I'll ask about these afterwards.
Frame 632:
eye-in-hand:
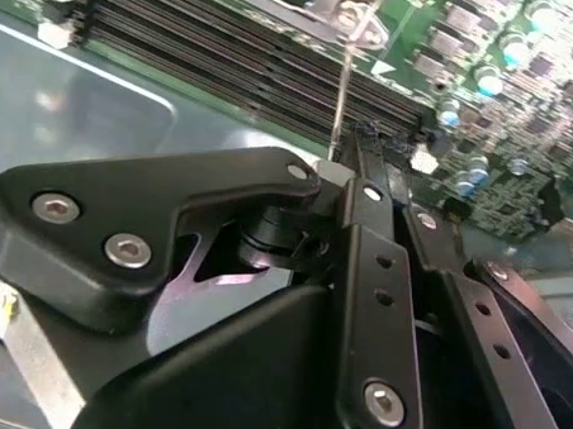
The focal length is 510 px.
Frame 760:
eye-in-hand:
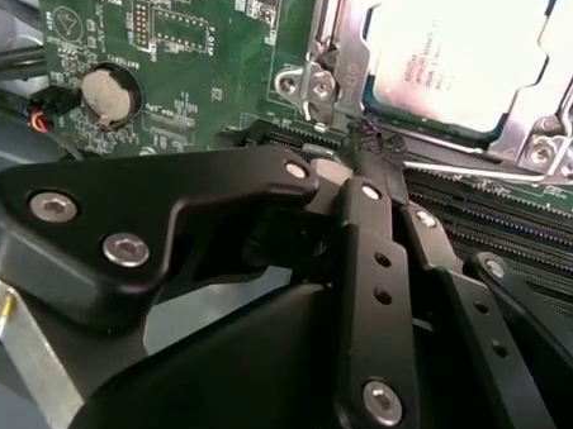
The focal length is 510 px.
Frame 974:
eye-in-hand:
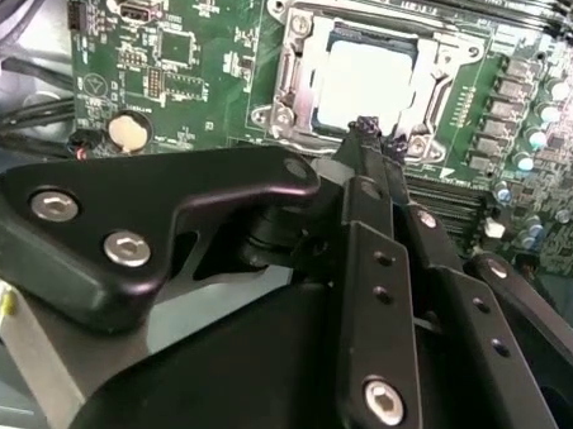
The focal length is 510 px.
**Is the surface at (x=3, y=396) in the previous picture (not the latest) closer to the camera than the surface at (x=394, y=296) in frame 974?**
no

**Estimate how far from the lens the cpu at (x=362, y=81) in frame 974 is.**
roughly 237 mm

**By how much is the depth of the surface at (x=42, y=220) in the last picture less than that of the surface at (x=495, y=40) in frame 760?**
58 mm

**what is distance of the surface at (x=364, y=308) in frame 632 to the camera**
roughly 77 mm

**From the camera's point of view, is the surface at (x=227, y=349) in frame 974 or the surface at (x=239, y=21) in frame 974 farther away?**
the surface at (x=239, y=21) in frame 974

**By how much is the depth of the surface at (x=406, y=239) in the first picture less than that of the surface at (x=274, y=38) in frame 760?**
46 mm

